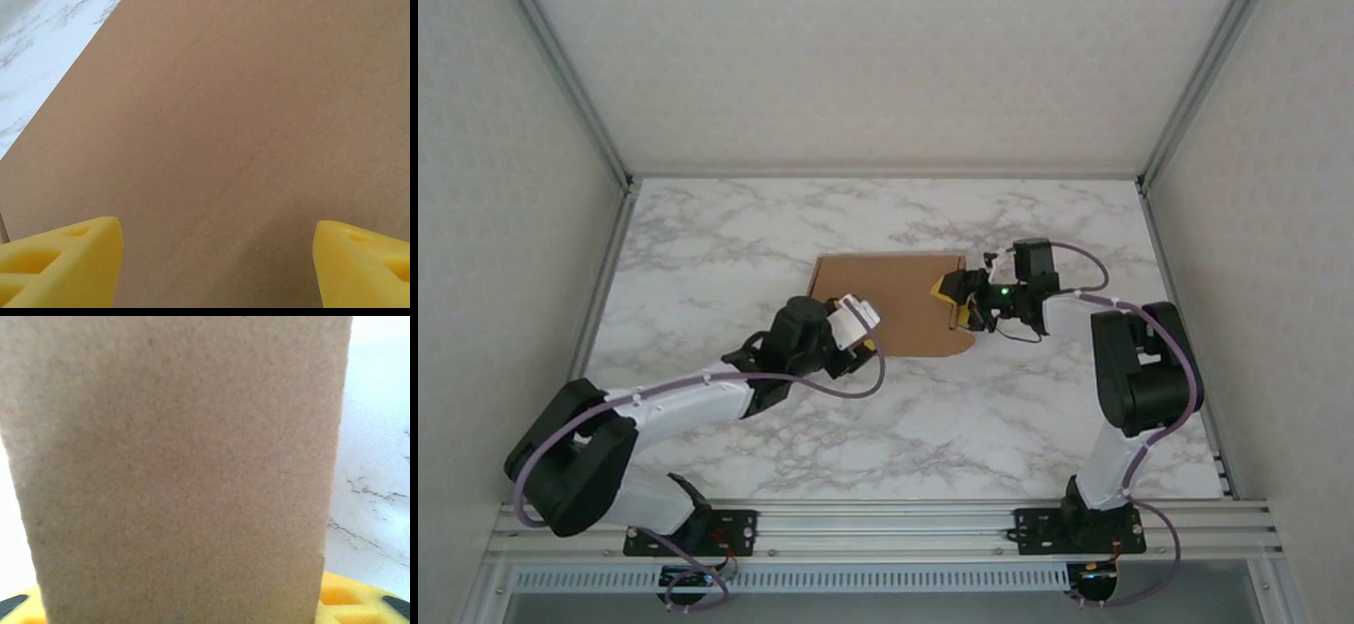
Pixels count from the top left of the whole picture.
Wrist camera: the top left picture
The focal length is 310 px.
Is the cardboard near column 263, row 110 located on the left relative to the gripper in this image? No.
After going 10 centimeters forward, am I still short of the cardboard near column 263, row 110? No.
